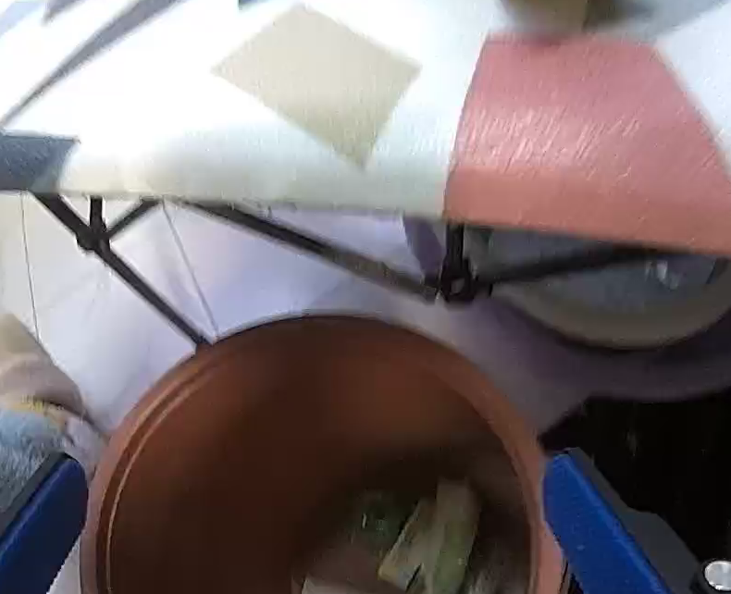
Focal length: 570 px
which nearer the point at x=144, y=531 or the point at x=590, y=78 = the point at x=590, y=78
the point at x=119, y=324 depth (from camera) = 80 centimetres
the point at x=348, y=333 z-depth = 31 centimetres
